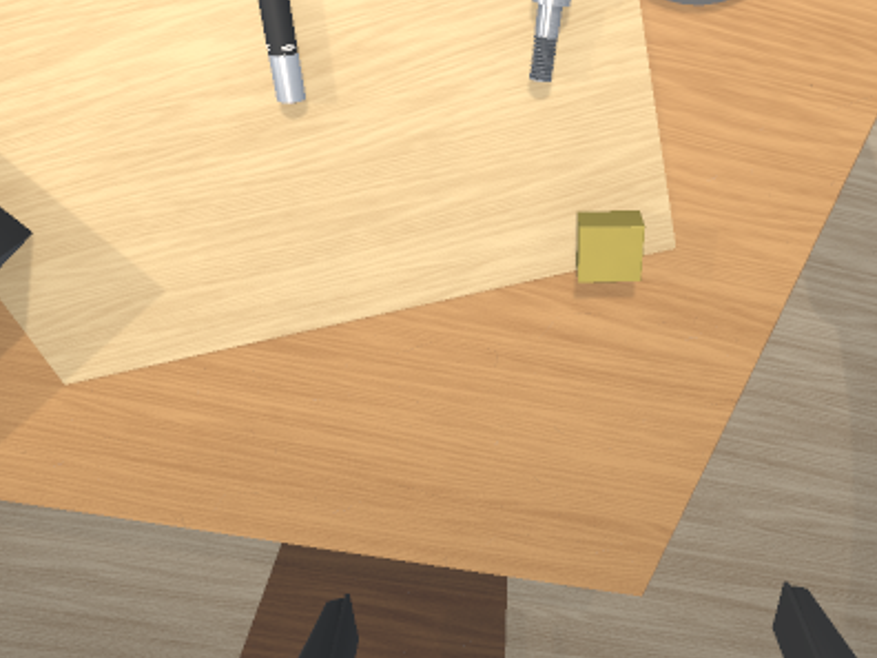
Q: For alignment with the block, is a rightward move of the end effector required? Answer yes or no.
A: yes
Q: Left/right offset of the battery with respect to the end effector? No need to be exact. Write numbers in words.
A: twelve centimetres left
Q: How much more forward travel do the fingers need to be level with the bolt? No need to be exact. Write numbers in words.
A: twenty-nine centimetres
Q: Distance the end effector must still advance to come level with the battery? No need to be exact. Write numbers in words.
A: twenty-nine centimetres
